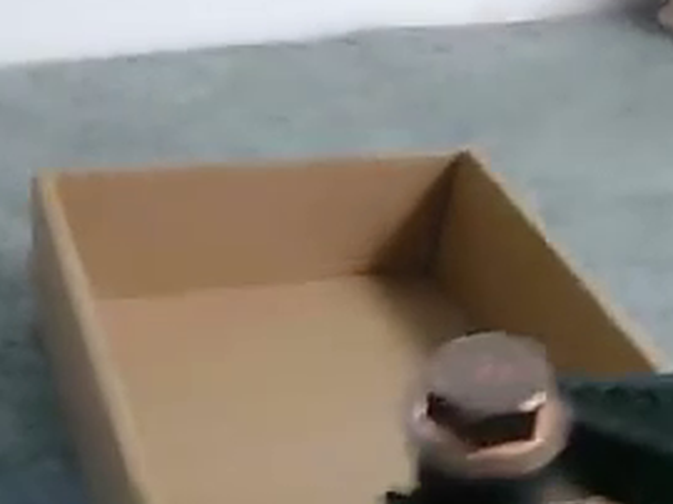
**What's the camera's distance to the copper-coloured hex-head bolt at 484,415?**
0.127 meters.

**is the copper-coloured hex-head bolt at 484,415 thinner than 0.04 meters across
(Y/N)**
Y.

